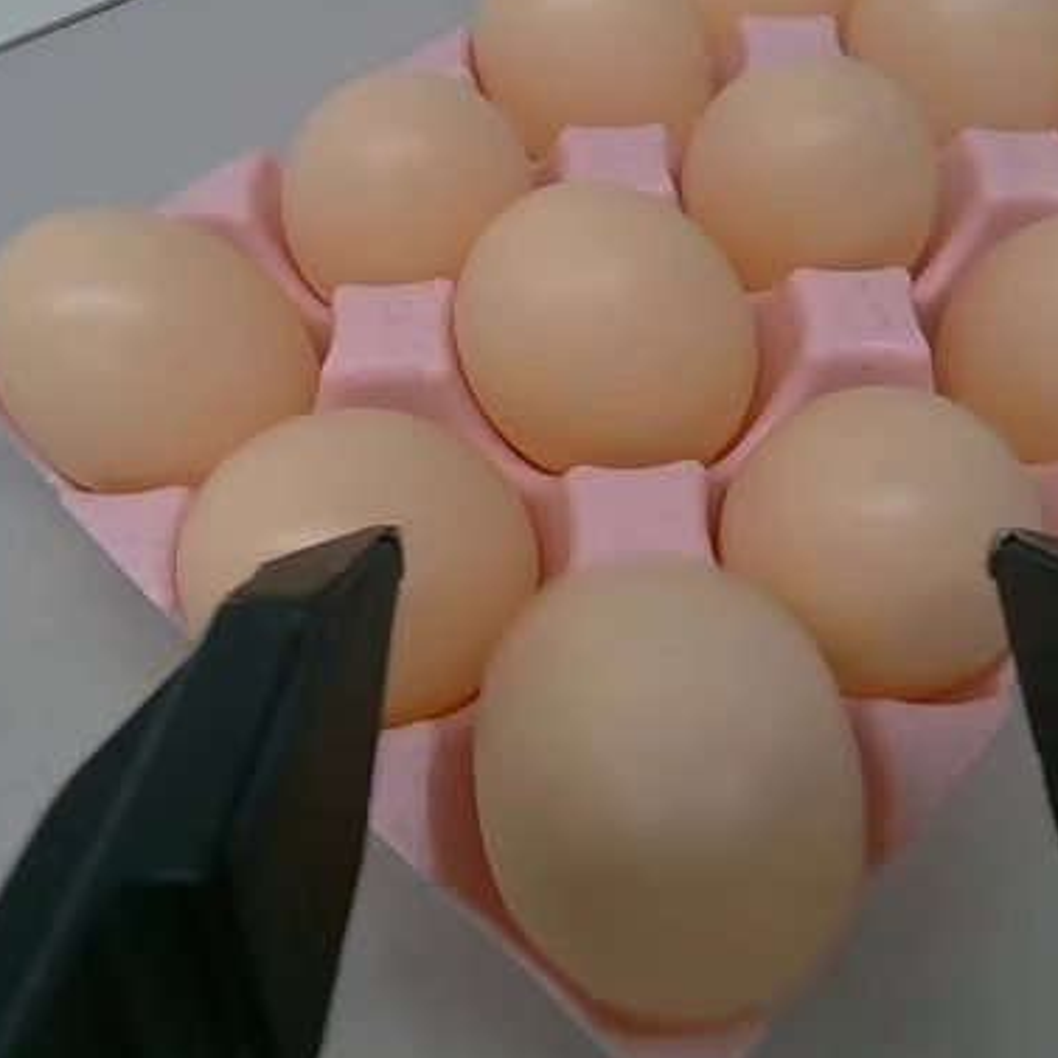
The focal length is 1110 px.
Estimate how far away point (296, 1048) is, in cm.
7.2
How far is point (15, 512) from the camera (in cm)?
16.4
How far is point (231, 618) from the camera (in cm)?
7.9
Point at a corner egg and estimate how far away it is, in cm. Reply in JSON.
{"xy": [669, 787], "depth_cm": 9.6}
